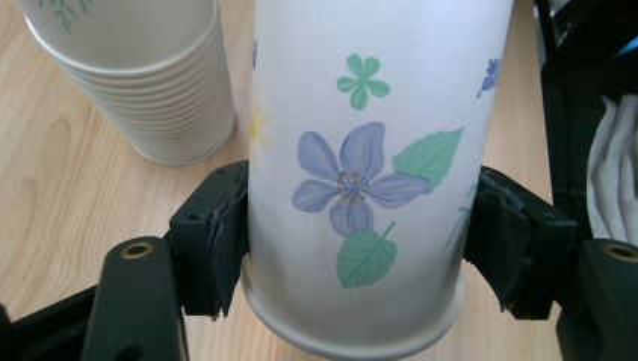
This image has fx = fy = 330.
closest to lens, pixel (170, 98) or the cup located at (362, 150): the cup located at (362, 150)
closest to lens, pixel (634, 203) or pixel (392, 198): pixel (392, 198)
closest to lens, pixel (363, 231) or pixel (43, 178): pixel (363, 231)
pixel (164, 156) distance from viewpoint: 200 millimetres
